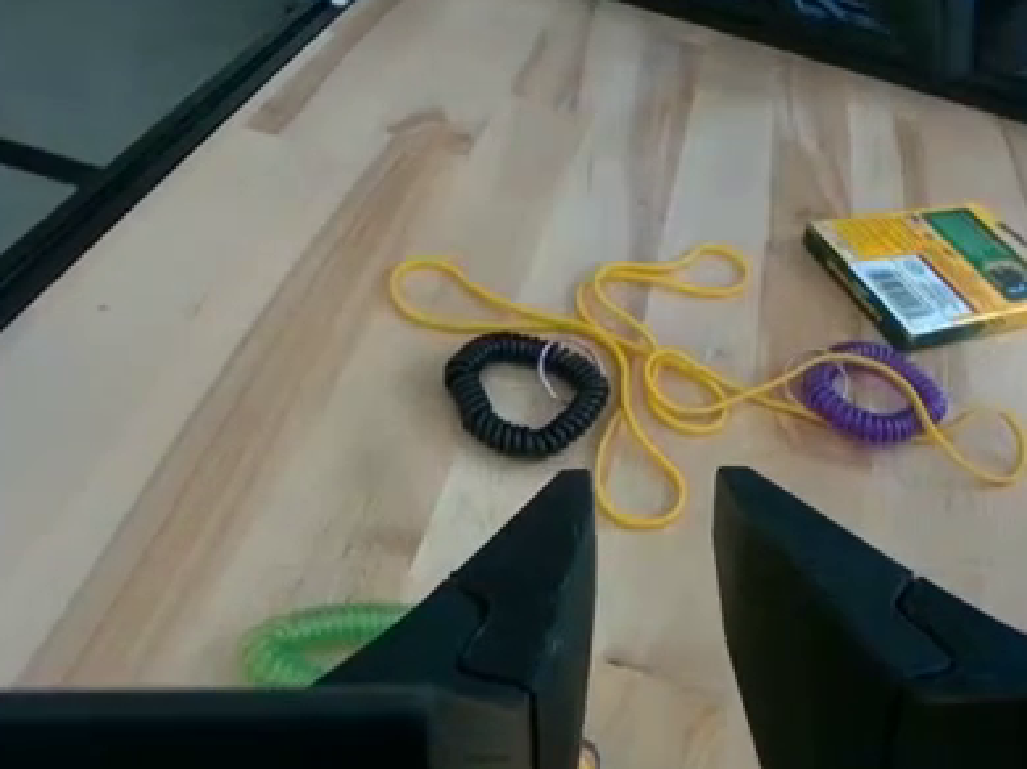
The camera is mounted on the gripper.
To slide the green coil at x=298, y=643 until it touches the purple coil at x=872, y=427, which way, left or right, must the green coil at x=298, y=643 be pushed as seen in the image?

right

If y increases upward from the bottom of the image, is the y of the green coil at x=298, y=643 minus the y of the purple coil at x=872, y=427 positive or negative?

negative

Working right-to-left across the frame, which of the black coil at x=499, y=348 and the purple coil at x=872, y=427 gets handled last, the black coil at x=499, y=348 or the purple coil at x=872, y=427?

the black coil

If this image were a map with north pointing down, which of the black coil at x=499, y=348 or the green coil at x=298, y=643 would lie further north?

the green coil

